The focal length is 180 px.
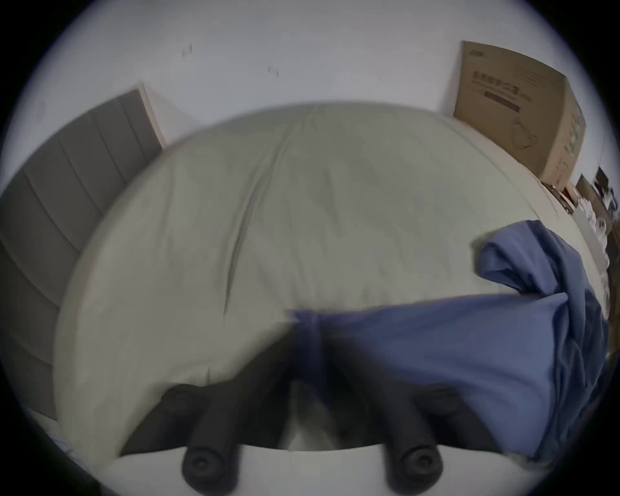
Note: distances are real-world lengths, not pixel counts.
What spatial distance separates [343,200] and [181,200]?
23.6cm

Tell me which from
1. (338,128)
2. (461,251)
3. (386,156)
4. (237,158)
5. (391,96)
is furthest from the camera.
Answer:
(391,96)

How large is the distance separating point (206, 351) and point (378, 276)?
0.14 meters

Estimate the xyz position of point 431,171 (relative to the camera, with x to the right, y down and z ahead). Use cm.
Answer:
(18.3, -11.7, 22.2)

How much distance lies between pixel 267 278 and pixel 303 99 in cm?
79.9

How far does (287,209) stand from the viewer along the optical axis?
7.31 inches

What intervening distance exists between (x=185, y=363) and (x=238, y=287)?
7.6 cm

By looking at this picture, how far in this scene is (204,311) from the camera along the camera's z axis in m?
0.12

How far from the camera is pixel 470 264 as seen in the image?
126 millimetres

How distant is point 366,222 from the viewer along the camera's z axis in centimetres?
16.5

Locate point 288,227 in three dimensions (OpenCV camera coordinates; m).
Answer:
(-0.020, -0.020, 0.169)

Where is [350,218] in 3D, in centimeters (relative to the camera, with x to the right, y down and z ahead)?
(3.8, -2.9, 17.0)

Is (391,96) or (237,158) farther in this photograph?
(391,96)

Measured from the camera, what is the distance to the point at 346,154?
0.838 feet

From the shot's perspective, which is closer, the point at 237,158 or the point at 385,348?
the point at 385,348

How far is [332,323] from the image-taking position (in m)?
0.11

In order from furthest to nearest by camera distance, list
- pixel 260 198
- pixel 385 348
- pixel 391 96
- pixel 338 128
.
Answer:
pixel 391 96
pixel 338 128
pixel 260 198
pixel 385 348

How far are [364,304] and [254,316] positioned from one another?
0.253 ft

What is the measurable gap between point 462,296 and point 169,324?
24.6cm

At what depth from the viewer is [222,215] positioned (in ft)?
0.63

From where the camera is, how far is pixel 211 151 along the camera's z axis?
350 millimetres

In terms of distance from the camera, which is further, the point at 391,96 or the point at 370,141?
the point at 391,96

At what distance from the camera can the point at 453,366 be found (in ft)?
0.28
